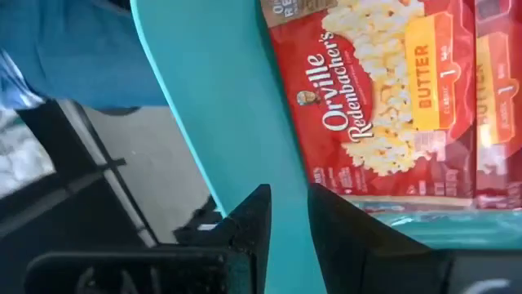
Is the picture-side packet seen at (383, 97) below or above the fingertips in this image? Above
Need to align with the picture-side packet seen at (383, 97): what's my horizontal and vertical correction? Right: 5.4 cm, then up: 3.2 cm
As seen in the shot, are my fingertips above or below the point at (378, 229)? Above
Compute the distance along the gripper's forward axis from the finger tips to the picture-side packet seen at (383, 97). Approximately 4.5 cm
